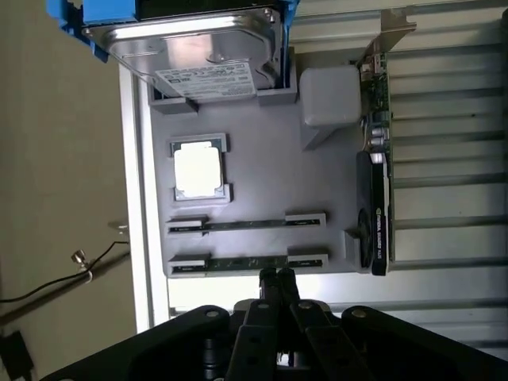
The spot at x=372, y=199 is 8.0cm above the tabletop.
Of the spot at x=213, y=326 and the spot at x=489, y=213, the spot at x=213, y=326 is higher.
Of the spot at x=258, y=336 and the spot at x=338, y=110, the spot at x=338, y=110 is lower.
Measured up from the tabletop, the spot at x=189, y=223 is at 3.0cm.
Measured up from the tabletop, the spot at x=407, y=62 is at 0.0cm.
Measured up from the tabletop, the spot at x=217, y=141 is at 1.9cm.
